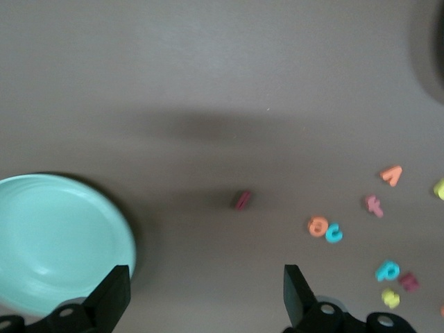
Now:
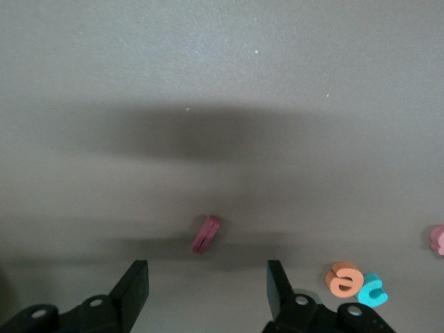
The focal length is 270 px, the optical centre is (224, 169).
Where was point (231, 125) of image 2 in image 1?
[255, 144]
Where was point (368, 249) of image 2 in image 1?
[330, 208]
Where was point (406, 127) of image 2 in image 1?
[345, 143]
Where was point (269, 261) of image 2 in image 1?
on the gripper
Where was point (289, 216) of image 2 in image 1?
[286, 190]
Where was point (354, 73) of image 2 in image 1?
[316, 117]
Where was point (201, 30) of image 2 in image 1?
[241, 100]
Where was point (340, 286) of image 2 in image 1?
[314, 229]
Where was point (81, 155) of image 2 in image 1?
[181, 160]
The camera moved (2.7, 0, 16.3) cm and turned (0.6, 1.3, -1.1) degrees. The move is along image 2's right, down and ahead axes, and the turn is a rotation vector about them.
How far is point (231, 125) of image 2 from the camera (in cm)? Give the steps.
Match in image 1: (255, 144)
Lens distortion: small
With the camera's turn undone = (255, 144) rotated by (-0.6, -1.3, 1.1) degrees = (249, 147)
Shift in y = 147 - 125 = 22 px
Pixels from centre = 147 - 169 = -22 px
Depth = (focal length * move down - pixels from centre * move ahead) / shift = (270 * 0 - (-22) * 16.3) / 22 = (0 - (-358.6)) / 22 = 358.6 / 22 = 16.3 cm
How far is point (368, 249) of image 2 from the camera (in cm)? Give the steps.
Match in image 1: (330, 208)
Lens distortion: small
With the camera's turn undone = (330, 208) rotated by (-0.6, -1.3, 1.1) degrees = (322, 213)
Shift in x = 322 - 368 = -46 px
Pixels from centre = 322 - 224 = 98 px
Depth = (focal length * move right - pixels from centre * move ahead) / shift = (270 * 2.7 - 98 * 16.3) / (-46) = (729 - 1597.4) / (-46) = -868.4 / (-46) = 18.9 cm
